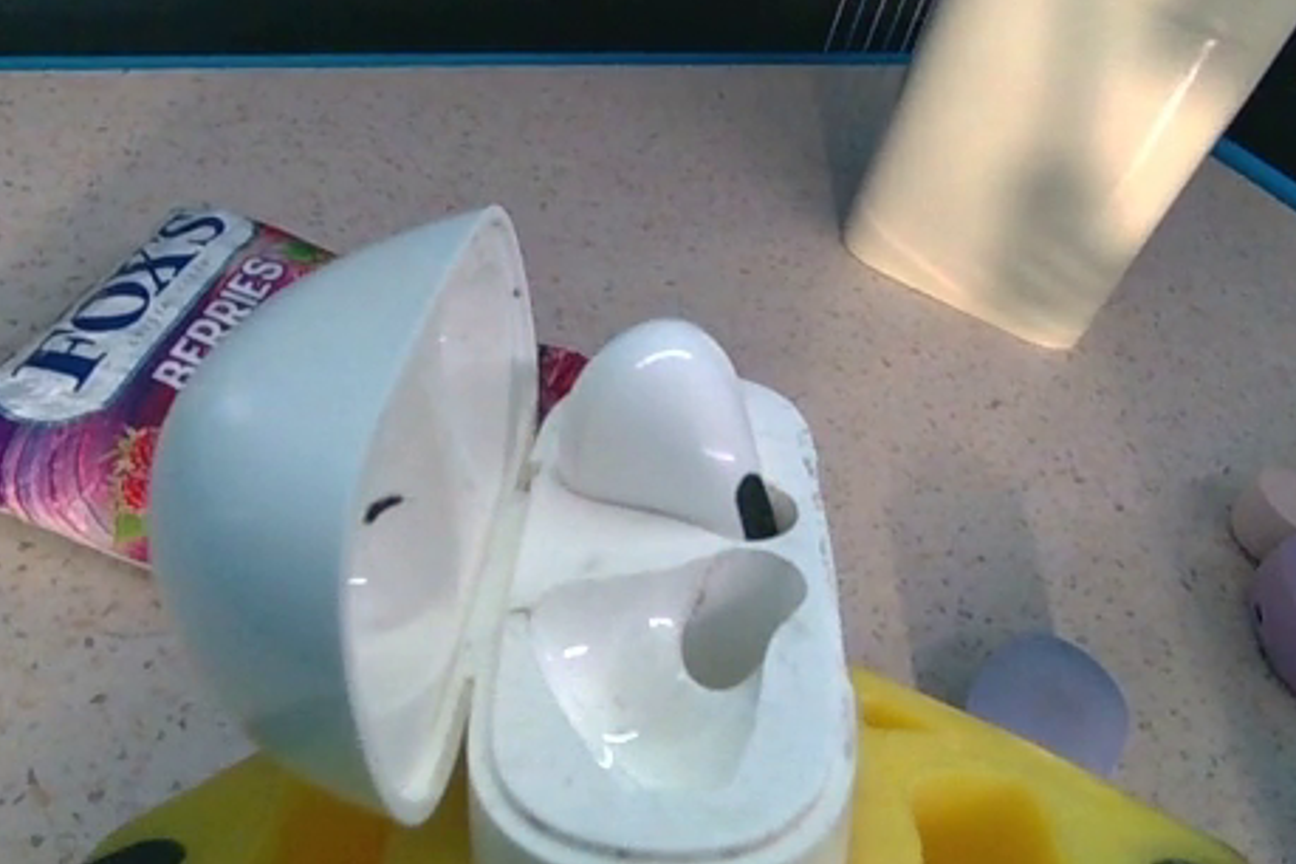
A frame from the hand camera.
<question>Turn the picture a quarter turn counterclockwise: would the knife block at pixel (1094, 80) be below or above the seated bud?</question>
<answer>above</answer>
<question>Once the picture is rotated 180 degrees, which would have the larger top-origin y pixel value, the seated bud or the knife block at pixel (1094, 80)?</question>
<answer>the knife block</answer>
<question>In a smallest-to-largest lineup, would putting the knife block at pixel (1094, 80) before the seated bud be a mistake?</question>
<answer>yes</answer>
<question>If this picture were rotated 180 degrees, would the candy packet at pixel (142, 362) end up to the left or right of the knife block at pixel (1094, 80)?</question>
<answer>right</answer>
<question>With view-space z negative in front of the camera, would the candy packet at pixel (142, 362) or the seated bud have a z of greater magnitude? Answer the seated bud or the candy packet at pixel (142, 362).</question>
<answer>the candy packet</answer>
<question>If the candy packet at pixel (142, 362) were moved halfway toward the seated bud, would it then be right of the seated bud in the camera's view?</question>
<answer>no</answer>
